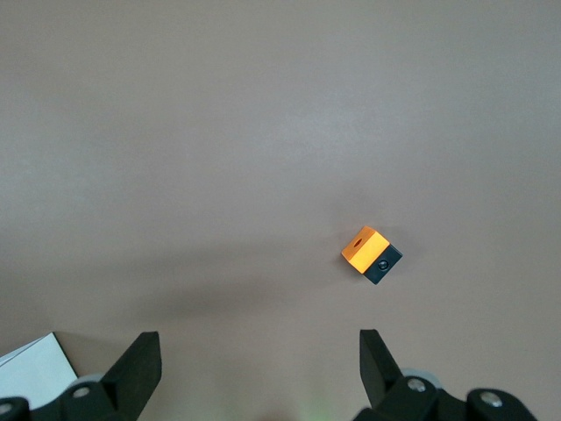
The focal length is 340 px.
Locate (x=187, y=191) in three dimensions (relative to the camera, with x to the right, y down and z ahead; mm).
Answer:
(-180, -38, 640)

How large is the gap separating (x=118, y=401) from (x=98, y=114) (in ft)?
2.074

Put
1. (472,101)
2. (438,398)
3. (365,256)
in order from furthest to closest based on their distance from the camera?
(472,101)
(365,256)
(438,398)

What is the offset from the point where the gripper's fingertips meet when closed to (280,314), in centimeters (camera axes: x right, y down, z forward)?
(0.7, 14.2, 50.4)

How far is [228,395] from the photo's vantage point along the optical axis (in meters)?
0.685

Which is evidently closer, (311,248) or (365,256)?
(365,256)

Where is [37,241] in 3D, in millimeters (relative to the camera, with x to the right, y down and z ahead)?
(-472, 57, 646)

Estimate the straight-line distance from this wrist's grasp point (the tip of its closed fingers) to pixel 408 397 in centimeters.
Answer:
8.0

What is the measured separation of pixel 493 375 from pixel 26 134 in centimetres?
102.8

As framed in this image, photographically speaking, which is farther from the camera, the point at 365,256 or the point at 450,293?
the point at 450,293

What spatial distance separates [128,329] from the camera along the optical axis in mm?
666

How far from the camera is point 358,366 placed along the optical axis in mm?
681

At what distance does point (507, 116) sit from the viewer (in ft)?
2.067

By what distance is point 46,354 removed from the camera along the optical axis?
0.612m

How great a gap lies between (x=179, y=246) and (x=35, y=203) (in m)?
0.284

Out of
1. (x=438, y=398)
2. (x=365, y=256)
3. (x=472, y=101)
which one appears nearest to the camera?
(x=438, y=398)

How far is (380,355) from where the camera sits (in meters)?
0.131

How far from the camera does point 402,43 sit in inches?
24.19

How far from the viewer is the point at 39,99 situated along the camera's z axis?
619 mm

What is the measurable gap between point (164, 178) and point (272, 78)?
0.273 m

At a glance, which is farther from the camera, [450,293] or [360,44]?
[450,293]

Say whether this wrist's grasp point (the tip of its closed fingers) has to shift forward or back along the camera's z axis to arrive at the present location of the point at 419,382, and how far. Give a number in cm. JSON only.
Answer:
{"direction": "back", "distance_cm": 6.3}

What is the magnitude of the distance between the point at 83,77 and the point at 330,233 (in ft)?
1.770

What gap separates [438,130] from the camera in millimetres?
632

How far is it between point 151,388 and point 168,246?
530 mm

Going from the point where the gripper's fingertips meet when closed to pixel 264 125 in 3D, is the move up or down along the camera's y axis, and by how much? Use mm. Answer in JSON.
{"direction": "up", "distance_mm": 219}

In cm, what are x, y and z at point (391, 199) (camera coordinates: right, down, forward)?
(20.7, -2.3, 64.5)
